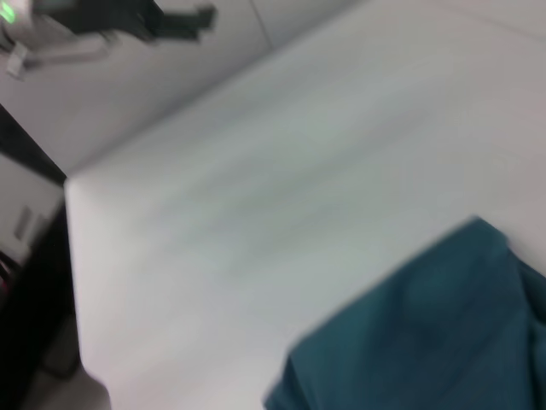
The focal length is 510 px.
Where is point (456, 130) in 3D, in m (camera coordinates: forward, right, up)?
(0.516, 0.177, 0.076)

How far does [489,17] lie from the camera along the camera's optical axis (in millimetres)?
637

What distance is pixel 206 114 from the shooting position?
758mm

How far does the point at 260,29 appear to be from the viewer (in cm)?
86.1

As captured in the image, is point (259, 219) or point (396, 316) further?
point (259, 219)

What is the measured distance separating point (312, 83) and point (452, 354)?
441 mm

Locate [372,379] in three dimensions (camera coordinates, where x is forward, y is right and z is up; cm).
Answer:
(36.3, 6.6, -12.0)

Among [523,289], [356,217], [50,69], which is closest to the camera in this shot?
[523,289]

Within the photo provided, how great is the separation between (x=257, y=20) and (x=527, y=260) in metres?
0.62

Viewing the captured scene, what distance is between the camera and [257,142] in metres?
0.65

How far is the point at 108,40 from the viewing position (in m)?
0.78

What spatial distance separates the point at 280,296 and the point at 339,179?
0.15 metres

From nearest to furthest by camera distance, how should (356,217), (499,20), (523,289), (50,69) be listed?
(523,289) → (356,217) → (499,20) → (50,69)

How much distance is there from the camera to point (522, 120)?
0.49 metres

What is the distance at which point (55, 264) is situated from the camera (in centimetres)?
77.5

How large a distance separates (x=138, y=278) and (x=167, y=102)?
395mm

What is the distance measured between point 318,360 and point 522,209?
0.20m

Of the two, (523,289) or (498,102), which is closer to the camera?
(523,289)

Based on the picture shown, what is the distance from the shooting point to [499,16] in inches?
24.78

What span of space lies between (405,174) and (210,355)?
0.811 ft

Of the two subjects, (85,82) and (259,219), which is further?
(85,82)

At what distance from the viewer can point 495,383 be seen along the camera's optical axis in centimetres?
32.9

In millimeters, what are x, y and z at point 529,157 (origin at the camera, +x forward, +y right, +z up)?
(455, 219, 43)
